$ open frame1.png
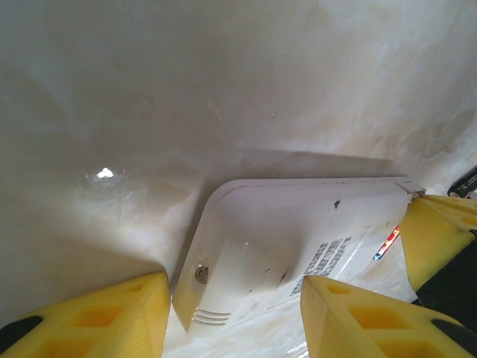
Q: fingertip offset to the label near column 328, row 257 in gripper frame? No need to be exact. 3 centimeters right / 0 centimeters up / 1 centimeter forward
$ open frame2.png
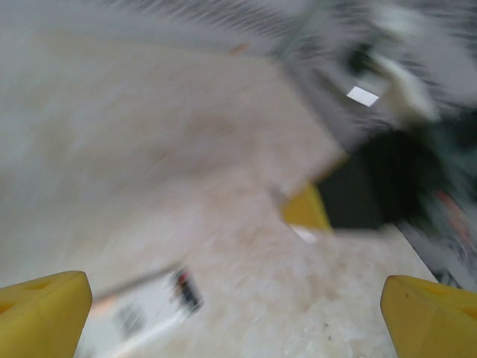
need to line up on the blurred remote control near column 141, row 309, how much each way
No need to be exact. 9 centimeters left / 16 centimeters down
